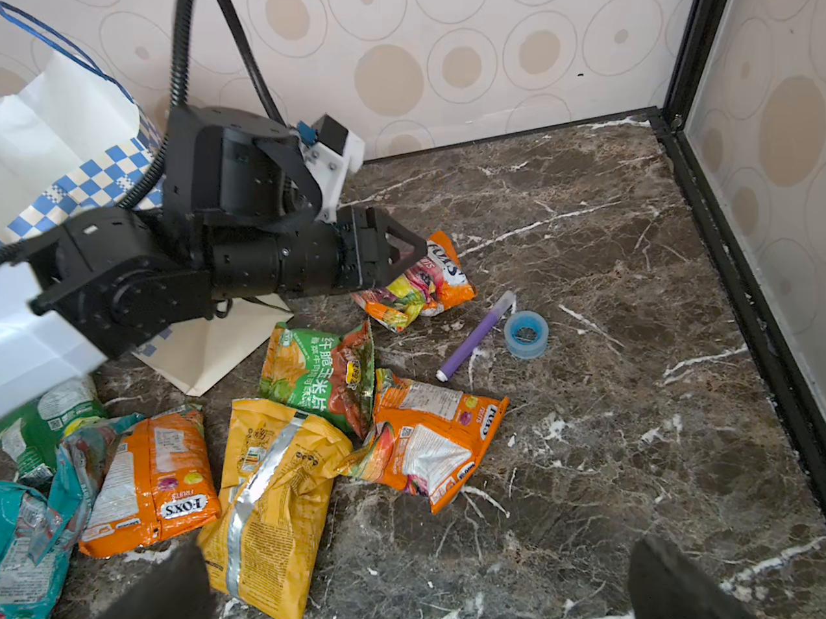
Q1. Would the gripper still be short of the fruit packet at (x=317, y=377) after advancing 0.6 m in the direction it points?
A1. Nope

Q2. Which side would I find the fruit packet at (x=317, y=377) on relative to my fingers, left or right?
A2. Left

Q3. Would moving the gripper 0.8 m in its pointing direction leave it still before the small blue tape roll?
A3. Nope

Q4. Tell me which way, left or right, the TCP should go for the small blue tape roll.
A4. Right

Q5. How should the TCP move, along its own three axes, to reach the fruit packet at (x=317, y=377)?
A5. 0.118 m left / 0.186 m down / 0.343 m forward

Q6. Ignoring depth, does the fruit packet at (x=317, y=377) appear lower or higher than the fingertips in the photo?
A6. Higher

